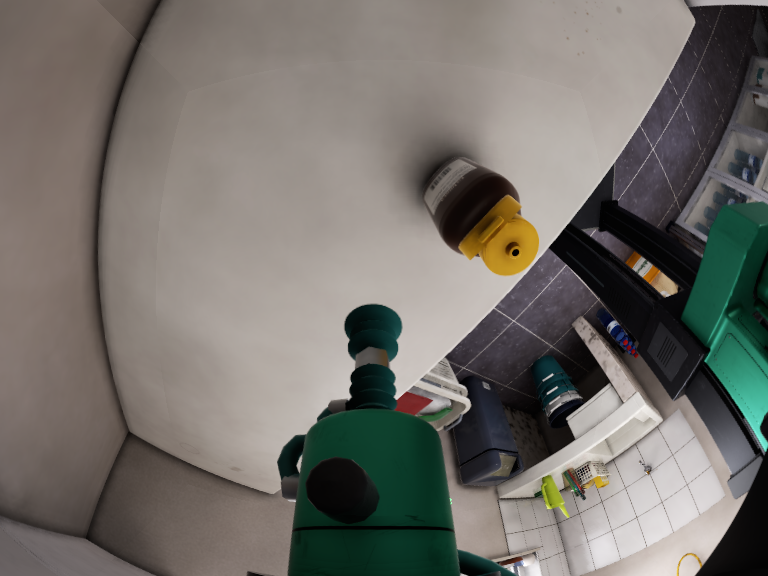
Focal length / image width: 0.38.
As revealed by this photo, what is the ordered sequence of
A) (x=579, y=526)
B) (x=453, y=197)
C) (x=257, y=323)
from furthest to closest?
(x=579, y=526)
(x=257, y=323)
(x=453, y=197)

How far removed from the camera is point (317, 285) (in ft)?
1.194

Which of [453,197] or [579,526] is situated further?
[579,526]

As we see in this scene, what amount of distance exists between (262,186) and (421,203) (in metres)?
0.179

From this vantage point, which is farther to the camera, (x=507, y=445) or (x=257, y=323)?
(x=507, y=445)

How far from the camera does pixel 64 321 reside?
0.270 metres

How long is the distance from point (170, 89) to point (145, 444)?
1120mm

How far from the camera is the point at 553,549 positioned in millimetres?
1183

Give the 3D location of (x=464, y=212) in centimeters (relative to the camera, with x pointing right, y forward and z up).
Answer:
(5.6, 19.4, 5.3)

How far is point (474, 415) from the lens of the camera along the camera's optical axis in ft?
5.183

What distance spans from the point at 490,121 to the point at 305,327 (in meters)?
0.353

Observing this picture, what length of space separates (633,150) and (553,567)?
261.2 centimetres

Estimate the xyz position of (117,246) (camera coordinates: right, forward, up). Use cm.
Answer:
(-41.6, 31.5, 6.5)

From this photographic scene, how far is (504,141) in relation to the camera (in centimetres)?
27.0

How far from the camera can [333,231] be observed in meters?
0.325

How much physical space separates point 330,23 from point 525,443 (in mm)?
2447

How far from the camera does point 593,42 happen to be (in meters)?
0.190

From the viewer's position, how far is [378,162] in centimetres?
28.5

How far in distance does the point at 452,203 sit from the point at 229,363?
44.2 cm

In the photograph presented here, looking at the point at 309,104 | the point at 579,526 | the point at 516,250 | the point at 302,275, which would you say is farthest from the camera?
the point at 579,526

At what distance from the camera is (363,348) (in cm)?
10.8

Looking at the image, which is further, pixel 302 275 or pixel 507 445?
pixel 507 445

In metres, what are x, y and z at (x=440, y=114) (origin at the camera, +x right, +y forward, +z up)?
(0.058, 0.257, 0.177)
